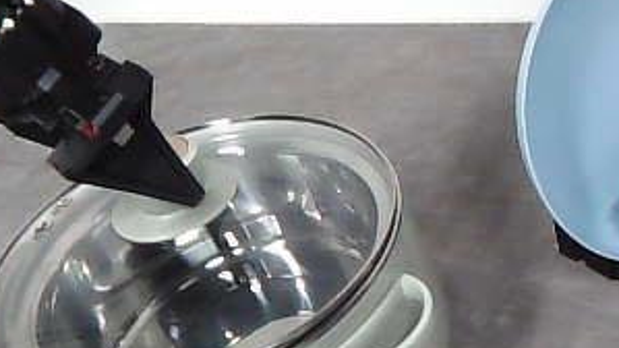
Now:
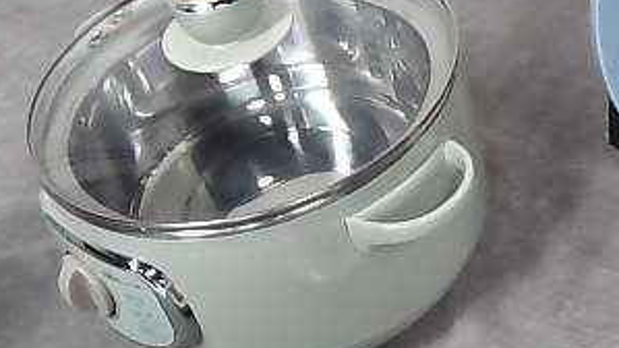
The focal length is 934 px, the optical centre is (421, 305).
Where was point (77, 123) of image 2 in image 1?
[42, 306]
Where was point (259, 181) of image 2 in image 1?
[227, 334]
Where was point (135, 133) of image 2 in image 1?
[99, 308]
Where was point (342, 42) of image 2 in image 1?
[290, 193]
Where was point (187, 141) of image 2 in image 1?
[151, 308]
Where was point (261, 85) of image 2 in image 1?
[218, 243]
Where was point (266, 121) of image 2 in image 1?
[226, 276]
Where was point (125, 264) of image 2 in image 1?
out of view
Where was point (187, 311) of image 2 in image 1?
out of view
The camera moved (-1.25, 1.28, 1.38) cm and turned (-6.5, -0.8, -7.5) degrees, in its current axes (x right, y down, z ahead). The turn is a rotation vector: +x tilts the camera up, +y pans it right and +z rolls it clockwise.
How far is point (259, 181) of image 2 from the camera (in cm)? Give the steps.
Same point in image 1: (227, 334)
Lens distortion: small
With the camera's turn undone = (227, 334) rotated by (6.5, 0.8, 7.5) degrees = (245, 203)
Shift in y = 203 - 181 = 22 px
Pixels from centre = 203 - 305 = -102 px
Depth = (focal length * move down - pixels from centre * move ahead) / shift = (934 * 1.28 - (-102) * 1.38) / 22 = (1195.52 - (-140.76)) / 22 = 1336.28 / 22 = 60.7 cm
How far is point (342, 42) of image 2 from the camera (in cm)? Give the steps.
Same point in image 1: (290, 193)
Lens distortion: small
With the camera's turn undone = (290, 193) rotated by (6.5, 0.8, 7.5) degrees = (324, 68)
Shift in y = 68 - 42 = 26 px
Pixels from centre = 68 - 305 = -237 px
Depth = (focal length * move down - pixels from centre * move ahead) / shift = (934 * 1.28 - (-237) * 1.38) / 26 = (1195.52 - (-327.06)) / 26 = 1522.58 / 26 = 58.6 cm
